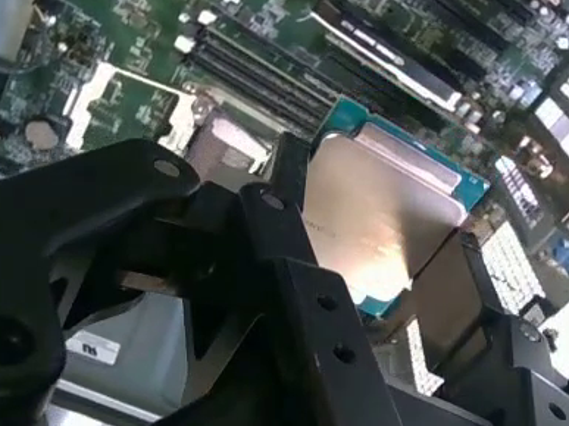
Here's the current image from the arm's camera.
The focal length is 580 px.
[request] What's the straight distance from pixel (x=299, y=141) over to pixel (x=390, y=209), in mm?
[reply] ~28 mm
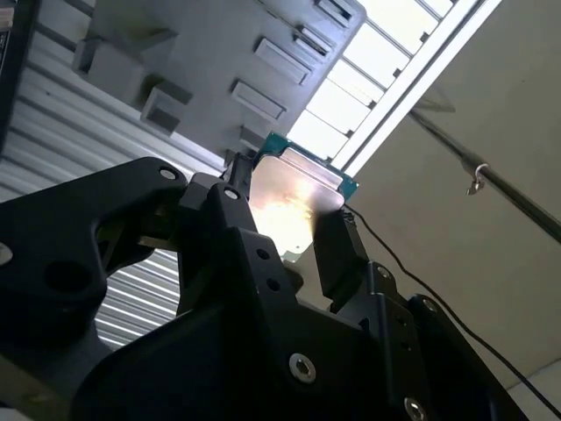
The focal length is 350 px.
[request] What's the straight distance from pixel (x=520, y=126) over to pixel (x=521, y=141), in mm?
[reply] ~64 mm
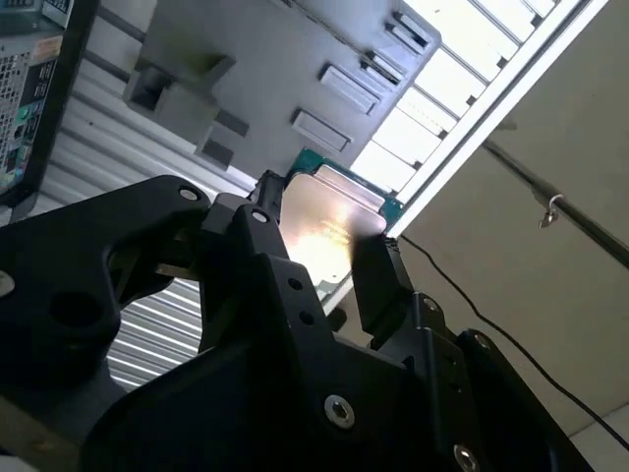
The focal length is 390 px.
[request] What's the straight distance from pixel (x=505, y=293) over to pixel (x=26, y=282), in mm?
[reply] ~1787 mm
